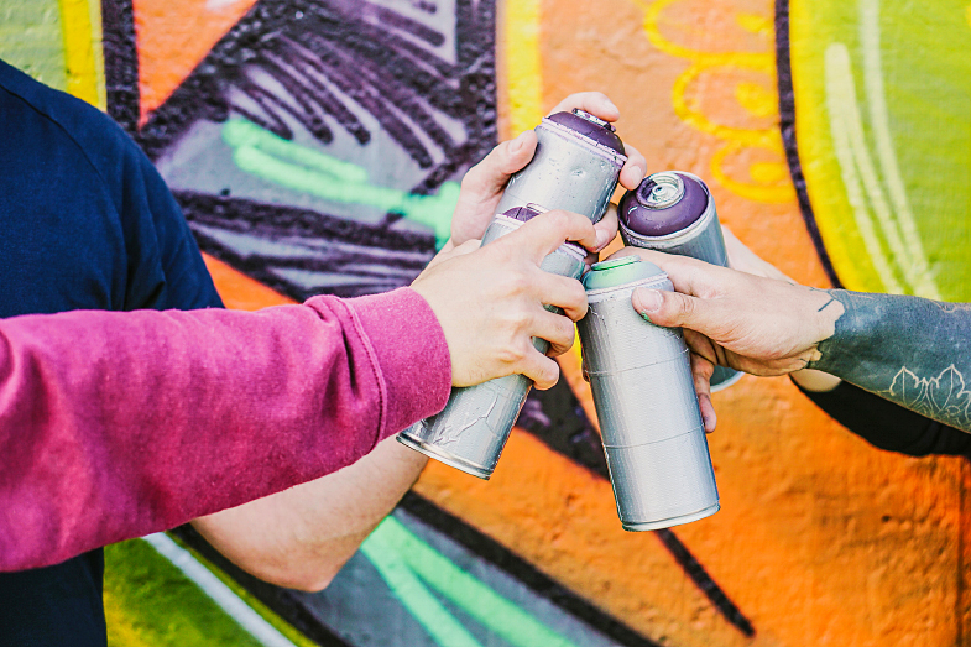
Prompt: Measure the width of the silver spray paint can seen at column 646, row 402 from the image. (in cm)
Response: 6.3 cm.

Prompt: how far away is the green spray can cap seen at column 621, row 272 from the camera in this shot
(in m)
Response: 0.493 m.

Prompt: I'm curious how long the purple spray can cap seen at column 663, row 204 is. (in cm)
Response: 6.2 cm.

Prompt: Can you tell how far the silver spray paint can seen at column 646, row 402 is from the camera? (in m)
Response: 0.488 m.

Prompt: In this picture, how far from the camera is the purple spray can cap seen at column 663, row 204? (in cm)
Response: 52.8 cm.

